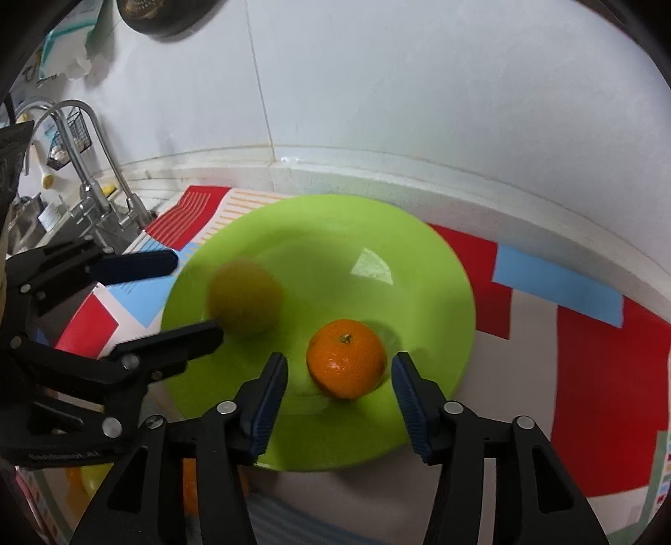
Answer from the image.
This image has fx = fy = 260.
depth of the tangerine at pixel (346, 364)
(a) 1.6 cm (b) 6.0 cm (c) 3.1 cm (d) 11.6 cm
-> (d)
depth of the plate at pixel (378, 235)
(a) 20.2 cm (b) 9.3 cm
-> (a)
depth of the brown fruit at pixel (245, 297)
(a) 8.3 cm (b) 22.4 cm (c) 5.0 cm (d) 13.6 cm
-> (d)
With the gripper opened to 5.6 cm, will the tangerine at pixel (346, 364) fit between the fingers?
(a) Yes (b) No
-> (a)
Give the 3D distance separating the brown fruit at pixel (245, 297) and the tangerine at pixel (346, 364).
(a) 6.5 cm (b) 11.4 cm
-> (a)
